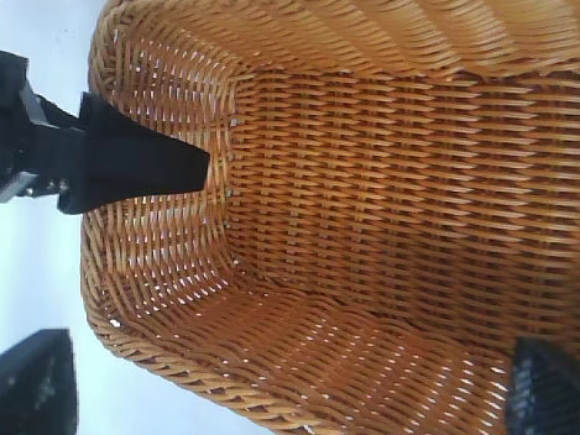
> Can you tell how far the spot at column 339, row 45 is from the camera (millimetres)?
278 mm
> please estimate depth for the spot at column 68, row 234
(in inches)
18.6 in
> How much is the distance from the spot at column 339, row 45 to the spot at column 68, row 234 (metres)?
0.283 m
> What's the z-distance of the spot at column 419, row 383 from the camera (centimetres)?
26.1 cm
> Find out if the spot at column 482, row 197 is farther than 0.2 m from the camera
yes
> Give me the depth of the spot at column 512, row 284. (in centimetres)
26.6 cm
